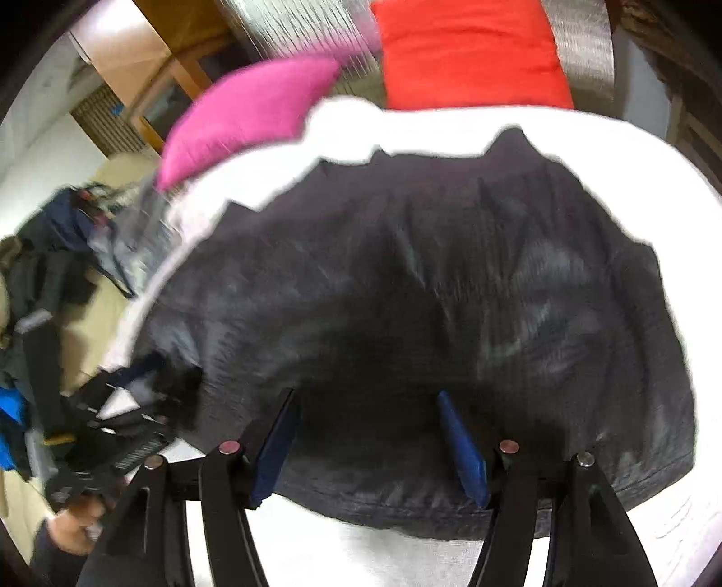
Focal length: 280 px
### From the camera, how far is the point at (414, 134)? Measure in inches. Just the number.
12.7

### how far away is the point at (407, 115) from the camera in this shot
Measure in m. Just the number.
0.367

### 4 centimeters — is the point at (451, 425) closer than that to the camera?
No

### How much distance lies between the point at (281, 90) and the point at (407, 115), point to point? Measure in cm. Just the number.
21.8

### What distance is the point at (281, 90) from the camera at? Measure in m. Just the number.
0.332

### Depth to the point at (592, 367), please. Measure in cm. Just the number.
10.1

